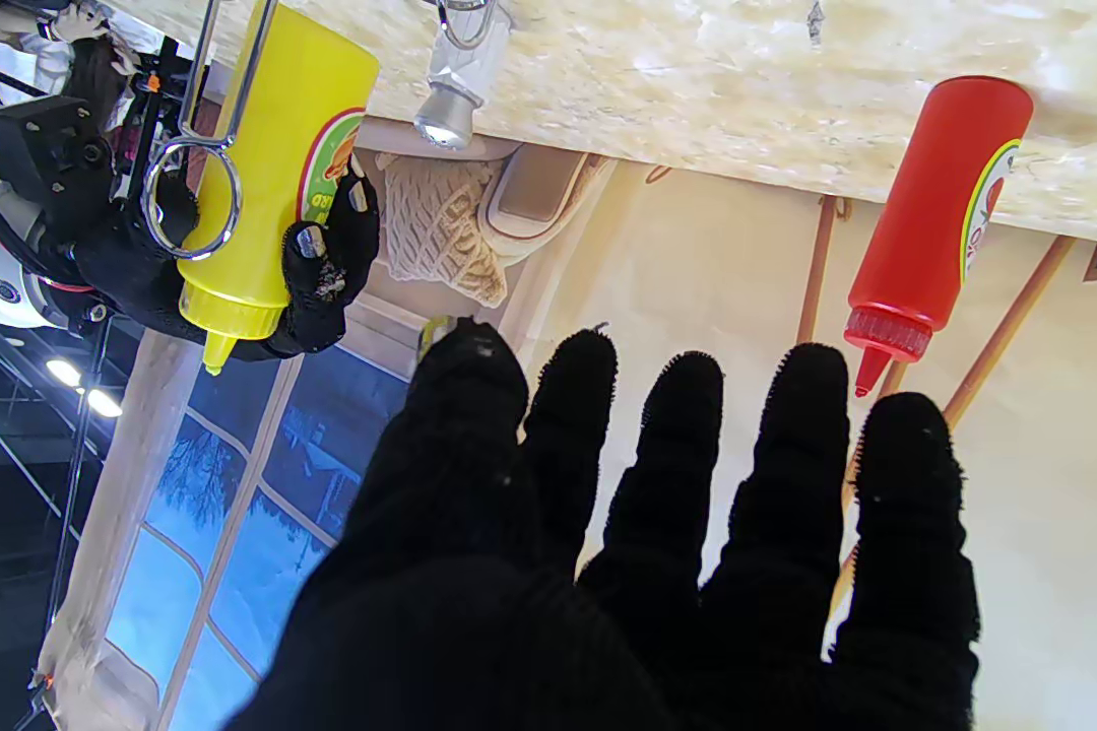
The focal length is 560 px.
**Question:** Please identify which of the red bottle at (927, 223) and the silver shaker is nearest the camera.
**Answer:** red bottle

**Question:** Any idea how far the red bottle at (927, 223) is from the yellow bottle at (270, 172), in millimeters?
**Answer:** 291

**Question:** Sanity check: how long is the red bottle at (927, 223) really, in millimeters?
**Answer:** 158

**Question:** The yellow bottle at (270, 172) — depth, in millimeters?
**Answer:** 218

